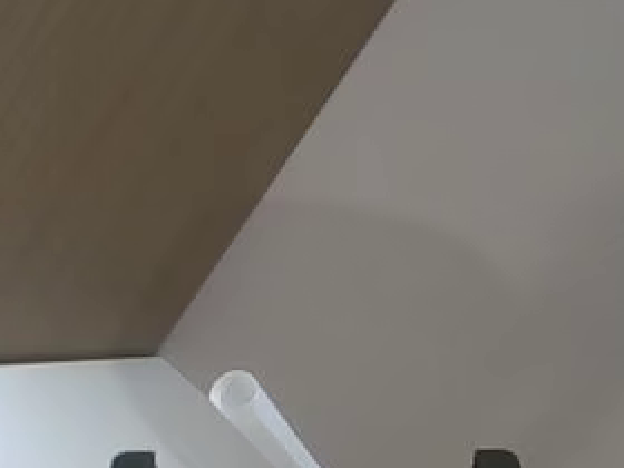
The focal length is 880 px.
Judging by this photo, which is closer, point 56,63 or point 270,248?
point 56,63

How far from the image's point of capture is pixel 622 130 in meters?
0.71

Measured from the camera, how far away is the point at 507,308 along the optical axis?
0.74 meters

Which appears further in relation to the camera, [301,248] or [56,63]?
[301,248]

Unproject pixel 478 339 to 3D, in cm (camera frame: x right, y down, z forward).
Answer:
(14.1, 9.1, 75.1)

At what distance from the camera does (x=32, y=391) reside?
629 mm

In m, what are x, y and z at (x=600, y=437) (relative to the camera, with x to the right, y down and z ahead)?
(0.235, 0.167, 0.710)

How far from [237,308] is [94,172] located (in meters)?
0.27

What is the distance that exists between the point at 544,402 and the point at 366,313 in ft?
0.56

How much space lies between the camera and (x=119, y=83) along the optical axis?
1.832 feet

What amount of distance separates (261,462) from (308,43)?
366 millimetres

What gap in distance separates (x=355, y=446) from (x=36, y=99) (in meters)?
0.44

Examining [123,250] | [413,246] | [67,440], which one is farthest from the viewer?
[413,246]

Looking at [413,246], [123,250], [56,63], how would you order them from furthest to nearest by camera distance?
[413,246], [123,250], [56,63]

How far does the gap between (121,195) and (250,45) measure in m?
0.15

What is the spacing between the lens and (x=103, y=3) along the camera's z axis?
0.50m

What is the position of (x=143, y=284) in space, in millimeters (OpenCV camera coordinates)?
(-147, 45, 764)

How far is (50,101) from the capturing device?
516 millimetres

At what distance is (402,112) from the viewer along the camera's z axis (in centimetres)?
78.1

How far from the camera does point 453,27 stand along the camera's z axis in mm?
763

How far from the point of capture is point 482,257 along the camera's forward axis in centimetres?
75.1

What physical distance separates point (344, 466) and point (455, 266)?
8.21 inches

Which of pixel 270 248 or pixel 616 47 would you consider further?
pixel 270 248
